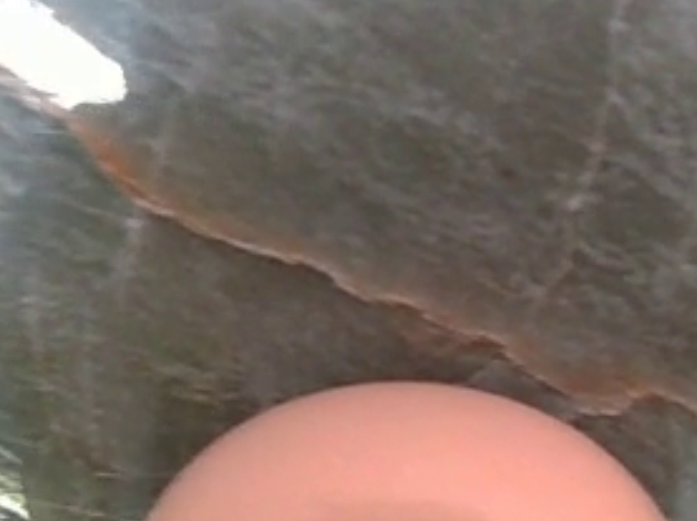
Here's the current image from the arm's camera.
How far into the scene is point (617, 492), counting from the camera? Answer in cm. Roughly 8.1 centimetres.
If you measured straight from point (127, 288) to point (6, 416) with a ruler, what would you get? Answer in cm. Roughly 1.9 centimetres.
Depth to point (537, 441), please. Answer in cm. Roughly 8.0 centimetres.
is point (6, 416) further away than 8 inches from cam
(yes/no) No.
